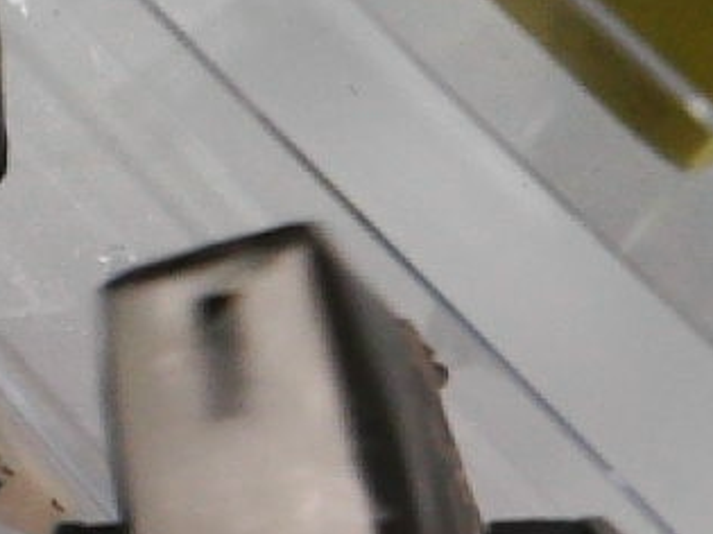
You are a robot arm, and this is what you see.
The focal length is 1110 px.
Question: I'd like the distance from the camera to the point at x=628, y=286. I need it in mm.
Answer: Approximately 271 mm.

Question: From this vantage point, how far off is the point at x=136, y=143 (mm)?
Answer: Approximately 267 mm.

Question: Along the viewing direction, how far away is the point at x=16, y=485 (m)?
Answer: Approximately 0.183 m.

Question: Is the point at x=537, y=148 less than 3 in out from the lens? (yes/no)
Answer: No.

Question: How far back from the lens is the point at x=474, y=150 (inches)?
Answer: Approximately 10.9 in.

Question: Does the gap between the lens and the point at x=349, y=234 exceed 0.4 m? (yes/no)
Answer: No.

